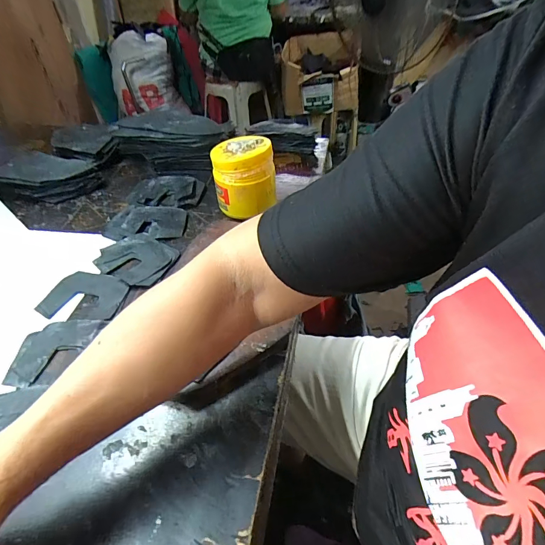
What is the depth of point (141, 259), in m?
0.51
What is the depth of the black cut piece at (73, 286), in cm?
47.0
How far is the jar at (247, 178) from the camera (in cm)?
55.7
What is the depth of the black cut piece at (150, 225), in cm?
56.7
